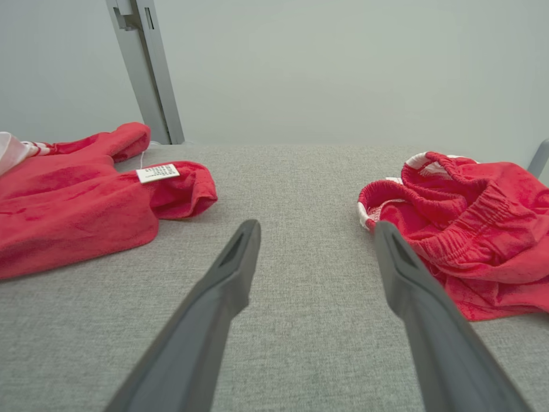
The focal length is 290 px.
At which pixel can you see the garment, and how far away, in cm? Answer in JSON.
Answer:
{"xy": [49, 213], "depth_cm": 20.9}

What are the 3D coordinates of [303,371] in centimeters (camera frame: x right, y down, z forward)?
(1.5, 8.8, 15.1)

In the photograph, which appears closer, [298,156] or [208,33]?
[298,156]

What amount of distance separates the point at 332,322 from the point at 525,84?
78.3 centimetres

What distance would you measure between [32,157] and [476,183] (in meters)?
0.396

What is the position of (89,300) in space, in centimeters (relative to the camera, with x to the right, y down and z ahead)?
(-11.3, 5.9, 18.8)

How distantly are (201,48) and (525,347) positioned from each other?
0.645 m

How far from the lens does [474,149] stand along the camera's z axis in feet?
2.296

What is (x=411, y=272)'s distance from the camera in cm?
7.7

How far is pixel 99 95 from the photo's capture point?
0.626m

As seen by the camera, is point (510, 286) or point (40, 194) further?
point (40, 194)

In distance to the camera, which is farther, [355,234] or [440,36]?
[440,36]

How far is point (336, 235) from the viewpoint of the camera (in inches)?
8.97

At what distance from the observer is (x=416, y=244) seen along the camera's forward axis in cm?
16.7

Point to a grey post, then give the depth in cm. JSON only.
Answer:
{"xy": [140, 66], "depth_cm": 59.8}

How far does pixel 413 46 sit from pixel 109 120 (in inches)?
26.14

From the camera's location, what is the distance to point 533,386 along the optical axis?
13.7 centimetres

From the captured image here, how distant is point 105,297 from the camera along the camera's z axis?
190 mm

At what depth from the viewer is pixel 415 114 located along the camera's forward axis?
25.52 inches
